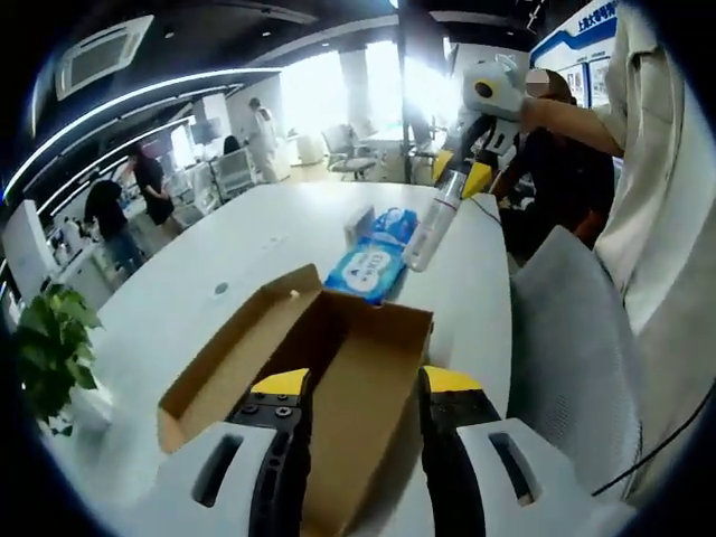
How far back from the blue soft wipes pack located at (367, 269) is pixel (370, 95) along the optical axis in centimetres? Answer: Around 349.1 cm
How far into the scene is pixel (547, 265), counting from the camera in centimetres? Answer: Around 32.0 cm
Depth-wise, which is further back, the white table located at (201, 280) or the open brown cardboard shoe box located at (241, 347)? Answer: The white table
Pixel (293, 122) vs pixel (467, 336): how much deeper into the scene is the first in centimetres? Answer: Around 398.6 cm
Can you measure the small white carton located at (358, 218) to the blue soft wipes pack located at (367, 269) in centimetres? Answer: Around 15.9 cm
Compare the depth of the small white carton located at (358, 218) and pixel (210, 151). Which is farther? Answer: Pixel (210, 151)
